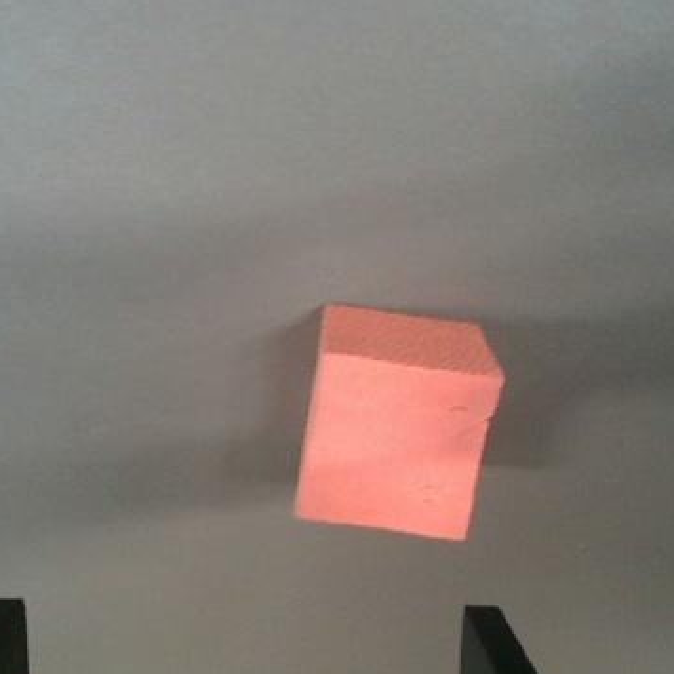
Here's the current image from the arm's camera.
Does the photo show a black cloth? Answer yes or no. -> no
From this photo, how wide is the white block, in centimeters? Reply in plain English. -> I don't see any white block in this image.
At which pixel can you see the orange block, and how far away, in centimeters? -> (x=396, y=417), 23.6 cm
